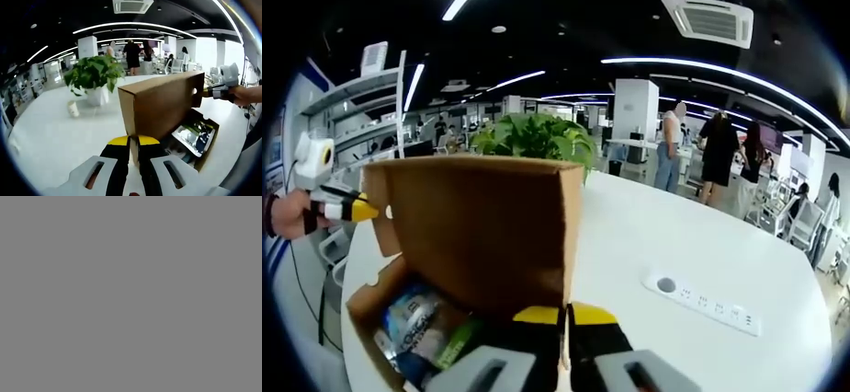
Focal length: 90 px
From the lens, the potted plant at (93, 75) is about 0.4 metres away.
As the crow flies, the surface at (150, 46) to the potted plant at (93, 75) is 2.9 metres.
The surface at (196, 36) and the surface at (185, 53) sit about 3.2 metres from each other.
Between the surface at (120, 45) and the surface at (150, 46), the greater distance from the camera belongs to the surface at (120, 45).
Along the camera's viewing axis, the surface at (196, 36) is 3.5 metres out.
